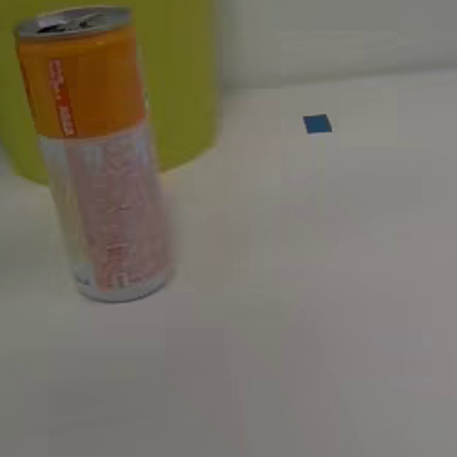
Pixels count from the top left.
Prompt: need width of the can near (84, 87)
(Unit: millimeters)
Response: The can near (84, 87) is roughly 49 millimeters across.

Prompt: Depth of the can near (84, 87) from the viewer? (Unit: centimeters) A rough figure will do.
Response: Looking through the camera, the can near (84, 87) is about 29 centimeters away.

